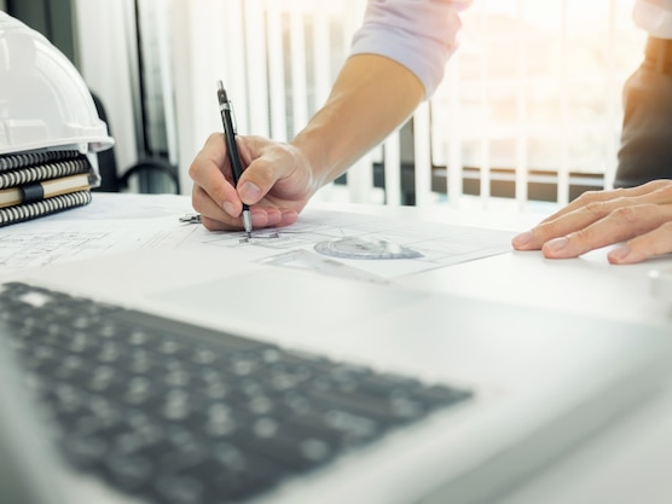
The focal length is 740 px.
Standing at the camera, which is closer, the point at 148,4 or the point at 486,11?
the point at 486,11

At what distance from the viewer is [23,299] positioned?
1.45 feet

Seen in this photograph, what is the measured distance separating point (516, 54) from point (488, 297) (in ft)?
4.68

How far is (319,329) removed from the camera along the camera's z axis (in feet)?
1.24

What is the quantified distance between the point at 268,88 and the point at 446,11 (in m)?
1.31

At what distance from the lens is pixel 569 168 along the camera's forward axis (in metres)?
1.90

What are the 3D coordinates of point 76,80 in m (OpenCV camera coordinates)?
(-0.36, -0.24, 1.04)

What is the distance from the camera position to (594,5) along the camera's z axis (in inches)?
66.7

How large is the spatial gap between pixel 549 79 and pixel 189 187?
4.29 feet

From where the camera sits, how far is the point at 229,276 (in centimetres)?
54

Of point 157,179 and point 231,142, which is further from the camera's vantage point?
point 157,179

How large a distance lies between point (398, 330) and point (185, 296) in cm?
16

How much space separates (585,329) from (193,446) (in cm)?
21

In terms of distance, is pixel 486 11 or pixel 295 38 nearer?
pixel 486 11

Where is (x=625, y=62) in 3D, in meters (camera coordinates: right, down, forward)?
(0.66, -0.44, 1.71)

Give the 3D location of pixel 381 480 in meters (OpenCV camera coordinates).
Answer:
(0.01, 0.07, 0.22)

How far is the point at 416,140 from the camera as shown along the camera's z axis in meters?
2.08

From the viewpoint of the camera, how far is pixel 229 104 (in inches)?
36.6

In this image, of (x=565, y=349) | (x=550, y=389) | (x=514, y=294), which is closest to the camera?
(x=550, y=389)

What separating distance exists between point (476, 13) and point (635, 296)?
149 centimetres

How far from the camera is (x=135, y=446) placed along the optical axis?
231 millimetres

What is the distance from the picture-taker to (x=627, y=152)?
1196mm

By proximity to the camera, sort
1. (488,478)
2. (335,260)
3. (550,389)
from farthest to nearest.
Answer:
(335,260), (550,389), (488,478)
